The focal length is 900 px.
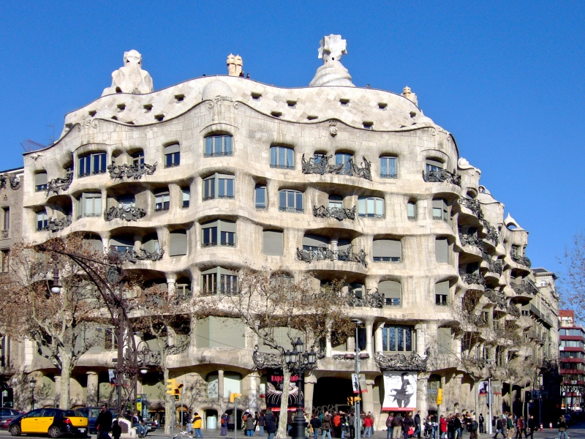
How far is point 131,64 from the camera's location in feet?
229

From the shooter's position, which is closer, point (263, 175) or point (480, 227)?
point (263, 175)

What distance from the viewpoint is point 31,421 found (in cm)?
4219

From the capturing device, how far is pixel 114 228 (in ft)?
192

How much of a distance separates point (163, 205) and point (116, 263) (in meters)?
17.6

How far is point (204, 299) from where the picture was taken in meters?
54.4

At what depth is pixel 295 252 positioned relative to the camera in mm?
58312

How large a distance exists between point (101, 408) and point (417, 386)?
2211 centimetres

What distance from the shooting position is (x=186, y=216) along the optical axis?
2255 inches

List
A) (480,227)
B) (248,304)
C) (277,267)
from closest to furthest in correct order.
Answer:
1. (248,304)
2. (277,267)
3. (480,227)

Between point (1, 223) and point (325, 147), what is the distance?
2477cm

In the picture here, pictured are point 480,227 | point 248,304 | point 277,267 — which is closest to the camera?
point 248,304

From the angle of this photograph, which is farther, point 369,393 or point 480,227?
point 480,227

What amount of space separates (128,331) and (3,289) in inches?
492

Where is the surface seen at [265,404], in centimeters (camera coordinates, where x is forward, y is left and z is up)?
(5675, 168, -1162)

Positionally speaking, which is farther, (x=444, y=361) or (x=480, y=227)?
(x=480, y=227)

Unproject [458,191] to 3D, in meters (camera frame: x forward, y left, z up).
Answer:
(62.00, -11.44, 1.94)

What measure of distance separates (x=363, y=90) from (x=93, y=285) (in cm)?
2467

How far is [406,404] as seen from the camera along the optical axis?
58781 millimetres

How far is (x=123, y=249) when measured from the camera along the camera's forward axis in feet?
195

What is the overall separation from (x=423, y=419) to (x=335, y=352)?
7.18 m

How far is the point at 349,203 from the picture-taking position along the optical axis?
60.9 m

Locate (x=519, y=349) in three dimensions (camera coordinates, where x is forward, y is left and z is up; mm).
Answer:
(72875, -18353, -10491)
